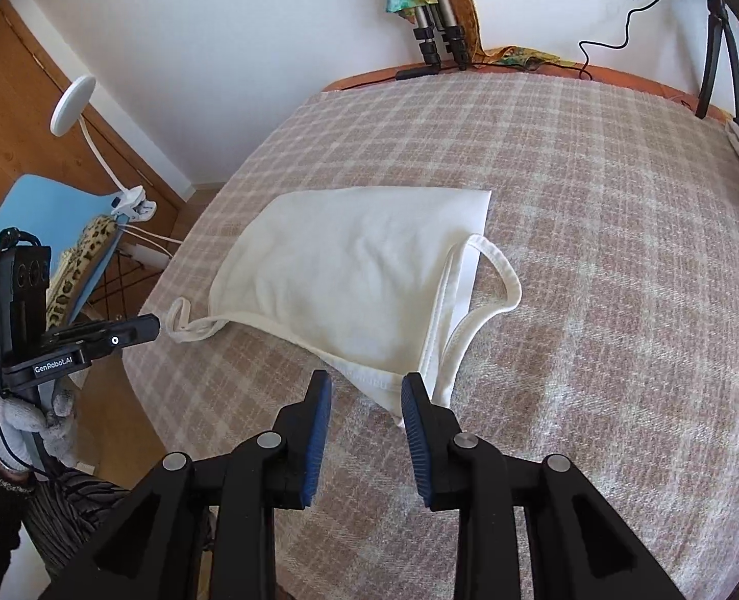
How far does the point at (x=617, y=257) lie from the point of view of this shot? No need to be exact.

154 mm

Report the depth value at the point at (x=197, y=179). No need to be exact.

1330 mm

Estimate the camera's range to the point at (x=261, y=284). No need to be exact.

241 mm

Estimate the camera's range to the point at (x=582, y=378). No need to be exact.

134 mm

Tell me the distance from the camera to the point at (x=142, y=323). No need to be exact.

203 mm

What's the z-distance of the point at (x=277, y=444) from the camera? No need to be exact.

73 mm

What is the depth value of the point at (x=347, y=567)? No need to be exact.

128 mm

